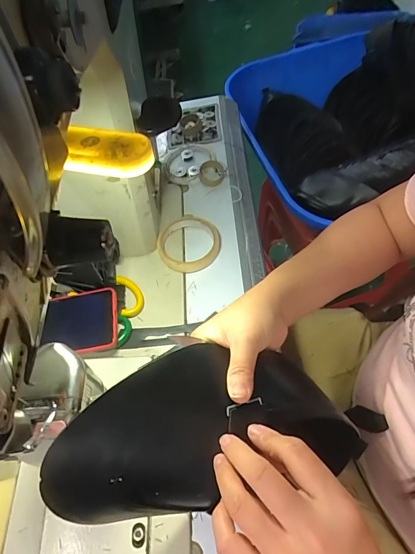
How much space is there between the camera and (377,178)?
0.68 m

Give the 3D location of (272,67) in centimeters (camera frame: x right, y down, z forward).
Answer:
(16.9, -54.3, 92.9)

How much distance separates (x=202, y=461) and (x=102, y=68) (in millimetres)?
328

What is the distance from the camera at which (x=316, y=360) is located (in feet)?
1.80

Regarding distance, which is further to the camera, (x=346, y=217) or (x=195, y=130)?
(x=195, y=130)

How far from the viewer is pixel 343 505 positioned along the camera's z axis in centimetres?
20.4

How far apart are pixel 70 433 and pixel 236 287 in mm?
296

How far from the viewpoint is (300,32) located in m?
1.76

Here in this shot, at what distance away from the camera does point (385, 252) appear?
401 mm

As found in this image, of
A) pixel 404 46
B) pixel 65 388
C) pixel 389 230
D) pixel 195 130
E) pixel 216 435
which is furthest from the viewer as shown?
pixel 404 46

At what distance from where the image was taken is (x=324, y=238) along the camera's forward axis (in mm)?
400

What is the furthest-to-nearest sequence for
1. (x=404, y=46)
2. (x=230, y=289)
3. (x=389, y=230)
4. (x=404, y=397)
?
(x=404, y=46) > (x=230, y=289) > (x=389, y=230) > (x=404, y=397)

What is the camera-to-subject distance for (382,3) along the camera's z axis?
189.0 centimetres

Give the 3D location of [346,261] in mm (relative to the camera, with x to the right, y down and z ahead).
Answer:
(146, -16, 376)

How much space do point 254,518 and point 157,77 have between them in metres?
2.40

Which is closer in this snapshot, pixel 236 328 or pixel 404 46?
pixel 236 328

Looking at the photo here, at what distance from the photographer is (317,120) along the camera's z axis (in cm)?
87.3

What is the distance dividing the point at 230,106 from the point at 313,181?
22.9 cm

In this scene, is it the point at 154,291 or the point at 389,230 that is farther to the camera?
the point at 154,291

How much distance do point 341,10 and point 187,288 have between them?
7.248 feet

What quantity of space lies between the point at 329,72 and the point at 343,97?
16.5 cm

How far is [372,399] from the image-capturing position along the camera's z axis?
0.43 m

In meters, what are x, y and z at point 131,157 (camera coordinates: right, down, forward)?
(-0.045, -0.071, 0.213)
